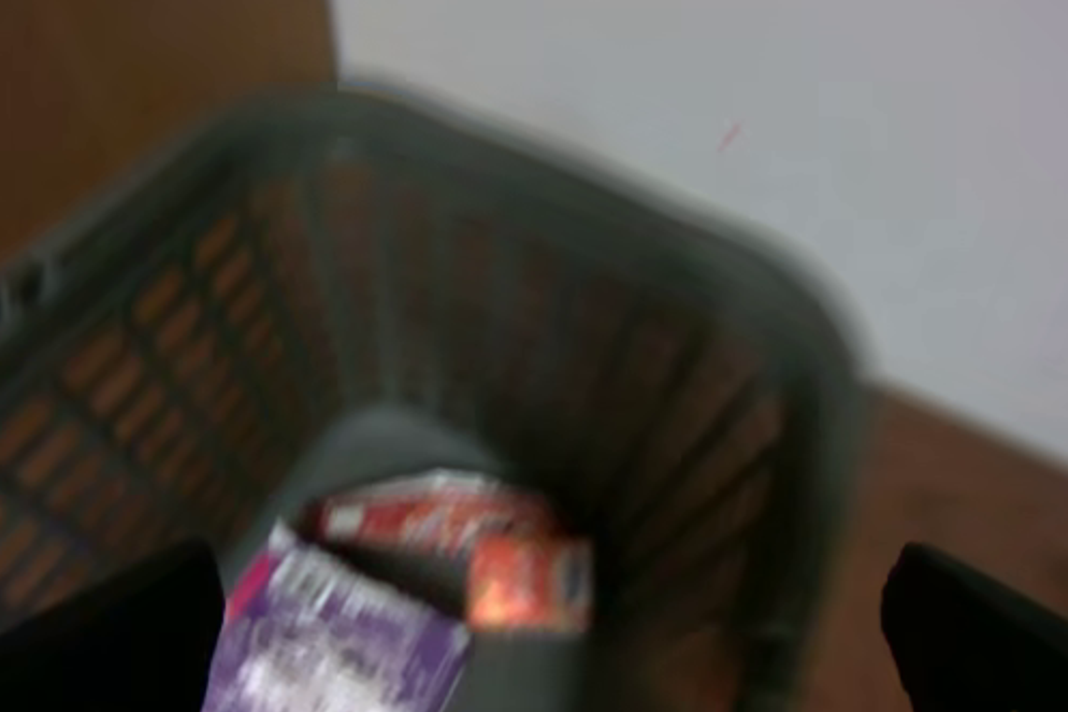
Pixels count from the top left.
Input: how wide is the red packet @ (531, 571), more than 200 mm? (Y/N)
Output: N
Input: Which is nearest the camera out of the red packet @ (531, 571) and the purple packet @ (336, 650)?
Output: The purple packet
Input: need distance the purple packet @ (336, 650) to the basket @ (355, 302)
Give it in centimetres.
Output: Roughly 18.9 cm
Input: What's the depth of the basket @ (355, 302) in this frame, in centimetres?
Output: Roughly 40.9 cm
